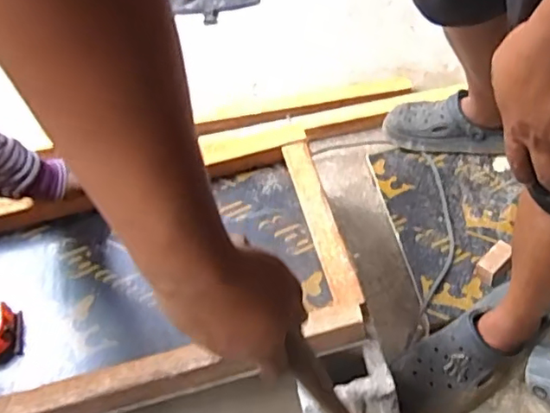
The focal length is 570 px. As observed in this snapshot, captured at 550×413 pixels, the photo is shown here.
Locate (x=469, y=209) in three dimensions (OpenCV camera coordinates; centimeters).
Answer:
(35.6, 0.4, 100.9)

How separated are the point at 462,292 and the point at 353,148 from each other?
454 millimetres

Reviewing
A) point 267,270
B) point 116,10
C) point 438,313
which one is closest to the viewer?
point 116,10

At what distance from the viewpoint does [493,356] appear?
78.8 cm

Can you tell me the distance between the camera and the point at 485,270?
35.52 inches

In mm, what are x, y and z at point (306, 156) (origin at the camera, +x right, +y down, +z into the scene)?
(53, -77, 915)

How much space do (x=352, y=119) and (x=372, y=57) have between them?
11.93 inches

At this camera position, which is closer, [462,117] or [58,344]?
[58,344]

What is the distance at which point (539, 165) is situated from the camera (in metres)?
0.47

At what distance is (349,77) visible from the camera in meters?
1.47

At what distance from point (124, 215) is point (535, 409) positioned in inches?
27.95

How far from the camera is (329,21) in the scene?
5.257 ft

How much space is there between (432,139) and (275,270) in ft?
2.61

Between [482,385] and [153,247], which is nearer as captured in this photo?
[153,247]

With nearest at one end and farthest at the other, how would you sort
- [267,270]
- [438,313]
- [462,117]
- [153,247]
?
[153,247] → [267,270] → [438,313] → [462,117]

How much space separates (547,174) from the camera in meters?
0.47

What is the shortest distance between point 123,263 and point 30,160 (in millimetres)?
191

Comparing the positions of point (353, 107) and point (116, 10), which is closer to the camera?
point (116, 10)

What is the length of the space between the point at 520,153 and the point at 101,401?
0.55 metres

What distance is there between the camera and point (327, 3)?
163.8 cm

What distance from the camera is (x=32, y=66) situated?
0.30 metres

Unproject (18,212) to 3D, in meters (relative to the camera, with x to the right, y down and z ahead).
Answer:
(-0.387, 0.014, 0.971)

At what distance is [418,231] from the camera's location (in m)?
1.00
